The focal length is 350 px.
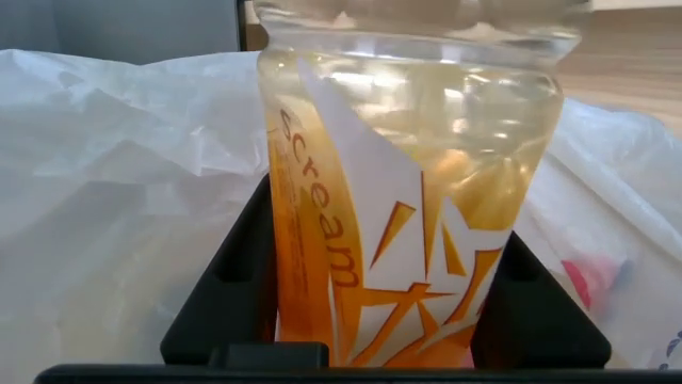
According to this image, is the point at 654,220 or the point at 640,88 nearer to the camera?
the point at 654,220

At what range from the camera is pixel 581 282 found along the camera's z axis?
147mm

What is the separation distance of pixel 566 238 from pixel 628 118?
51 mm

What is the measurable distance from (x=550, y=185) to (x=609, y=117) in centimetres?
3.3

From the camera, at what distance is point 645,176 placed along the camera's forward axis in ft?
0.415

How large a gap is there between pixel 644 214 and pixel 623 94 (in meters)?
0.221

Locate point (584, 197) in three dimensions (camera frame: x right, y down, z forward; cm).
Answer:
(9.6, 0.2, 13.5)

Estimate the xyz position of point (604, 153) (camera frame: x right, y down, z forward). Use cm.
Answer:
(10.1, -1.5, 13.2)

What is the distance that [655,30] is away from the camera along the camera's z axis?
258 millimetres

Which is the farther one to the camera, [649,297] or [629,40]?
[629,40]

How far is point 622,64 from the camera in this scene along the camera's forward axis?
0.276 m

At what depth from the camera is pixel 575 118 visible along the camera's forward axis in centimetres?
13.6

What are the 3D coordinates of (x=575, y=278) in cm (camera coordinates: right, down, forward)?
(10.1, 3.7, 14.8)

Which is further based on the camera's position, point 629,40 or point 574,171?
point 629,40

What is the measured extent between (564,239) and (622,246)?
19mm

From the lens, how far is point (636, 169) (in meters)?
0.128

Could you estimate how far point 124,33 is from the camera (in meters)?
0.277

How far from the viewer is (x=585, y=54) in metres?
0.282

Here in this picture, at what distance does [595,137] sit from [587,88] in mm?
207

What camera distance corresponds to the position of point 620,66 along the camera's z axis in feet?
0.911

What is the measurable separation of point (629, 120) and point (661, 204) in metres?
0.033
